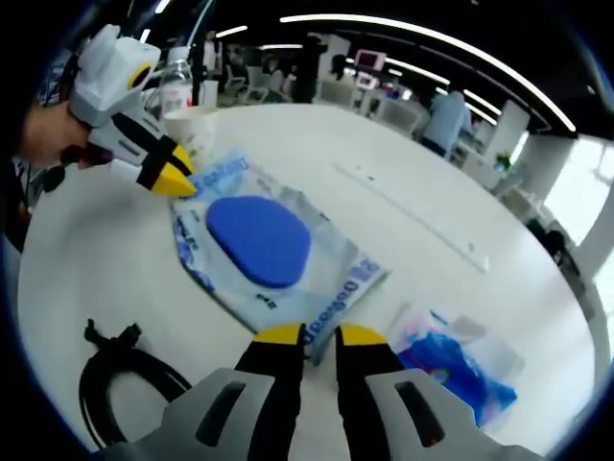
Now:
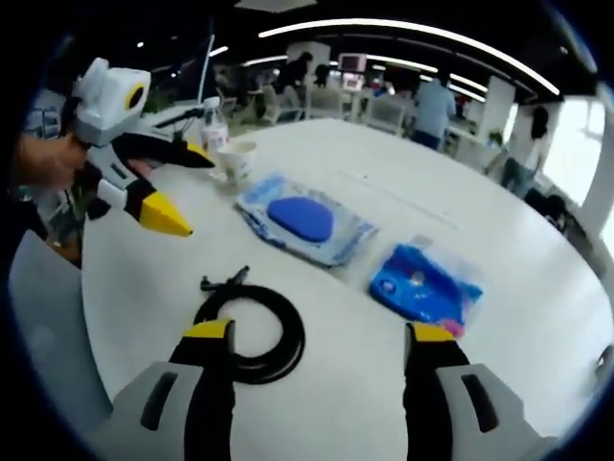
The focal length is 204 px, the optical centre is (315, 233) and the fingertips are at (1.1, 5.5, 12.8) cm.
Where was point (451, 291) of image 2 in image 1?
[477, 394]
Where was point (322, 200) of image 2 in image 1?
[299, 207]
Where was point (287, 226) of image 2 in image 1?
[228, 249]
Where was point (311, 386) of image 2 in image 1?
out of view
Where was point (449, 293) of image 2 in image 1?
[474, 396]
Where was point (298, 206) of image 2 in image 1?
[258, 214]
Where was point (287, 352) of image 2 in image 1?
out of view
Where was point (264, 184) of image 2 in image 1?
[215, 171]
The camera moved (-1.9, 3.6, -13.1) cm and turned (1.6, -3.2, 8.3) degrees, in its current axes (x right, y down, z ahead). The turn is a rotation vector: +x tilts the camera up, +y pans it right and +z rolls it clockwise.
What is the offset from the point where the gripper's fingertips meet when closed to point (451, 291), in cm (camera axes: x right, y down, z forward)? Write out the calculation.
Same point in image 1: (477, 394)
Lens distortion: too large to triangulate
Depth by eye ≈ 19.7 cm
Right of the camera ≈ 16.3 cm
Down from the camera ≈ 7.0 cm
Offset = (right, down, depth) − fingertips = (16.3, 7.0, 19.7) − (1.1, 5.5, 12.8) = (15.2, 1.5, 6.9) cm
Between the fingers? no
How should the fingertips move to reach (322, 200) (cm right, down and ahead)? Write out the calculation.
Same point in image 1: (299, 207)
Lens distortion: small
Without the rotation = (299, 207) rotated by (-1.6, 3.2, -8.3) degrees = (307, 215)
Parallax in x = 307 − 322 = -15 px
Pixels from centre = 307 − 315 = -8 px
Depth = (focal length × move right − pixels from centre × move ahead) / parallax = (204 × (-1.9) − (-8) × (-13.1)) / (-15) = (-387.6 − 104.8) / (-15) = -492.4 / (-15) = 32.8 cm
Right of the camera = (x − centre x) × depth / focal length = (322 − 315) × 32.8 / 204 = 1.1 cm
Down from the camera = (y − centre y) × depth / focal length = (200 − 233) × 32.8 / 204 = -5.3 cm
Offset = (right, down, depth) − fingertips = (1.1, -5.3, 32.8) − (1.1, 5.5, 12.8) = (0.0, -10.8, 20.0) cm
Between the fingers? no
